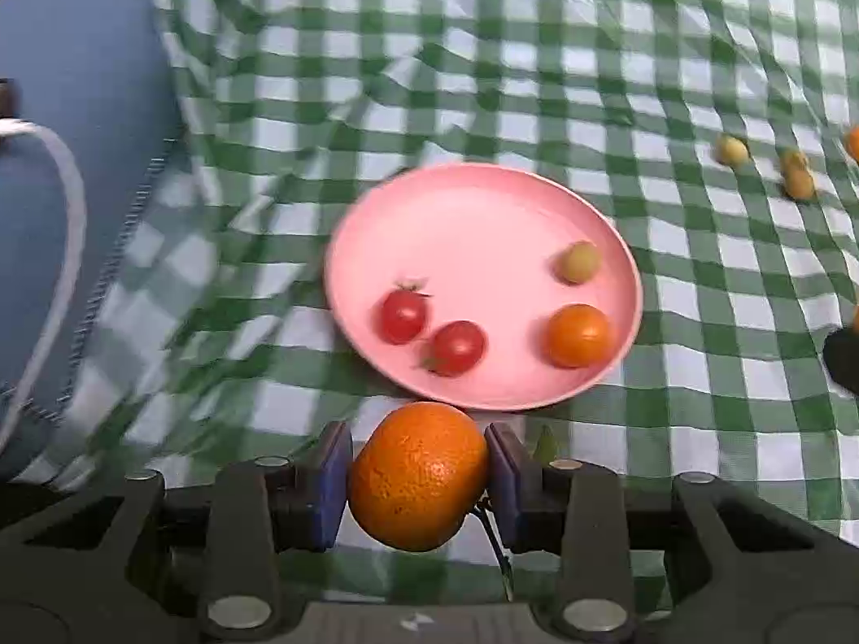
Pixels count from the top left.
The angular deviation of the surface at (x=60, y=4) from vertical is 79°.
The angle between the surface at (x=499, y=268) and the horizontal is 1°.
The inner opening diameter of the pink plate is 7.4 inches.
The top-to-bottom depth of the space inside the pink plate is 0.8 inches.
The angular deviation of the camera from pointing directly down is 35°.
